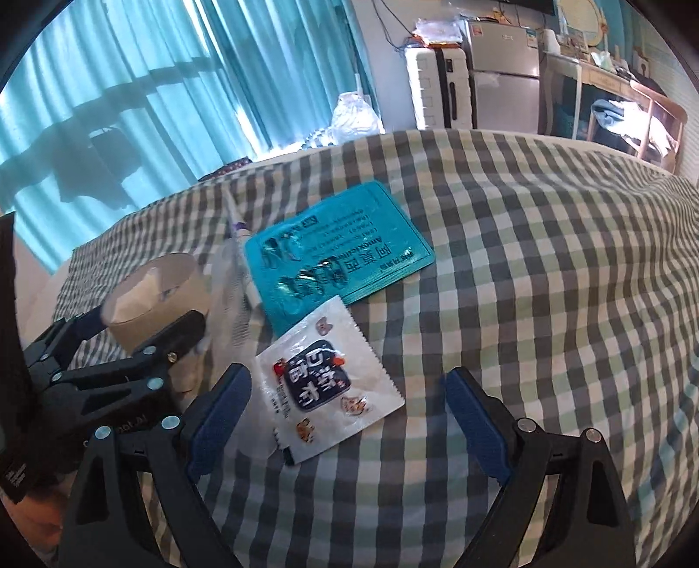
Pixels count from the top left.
nearer to lens (the spot at pixel <517, 94> / the spot at pixel <272, 195>): The spot at pixel <272, 195>
estimated depth of the spot at pixel <569, 212>: 0.11 m
the spot at pixel <462, 104> camera depth: 1.02 m
distance from the spot at pixel <462, 104> to the spot at pixel <272, 195>: 1.35 m
measured distance the spot at pixel <167, 102> to the spot at pixel <517, 94>: 1.82 m
the spot at pixel <167, 102> distance from viewpoint: 0.90 m
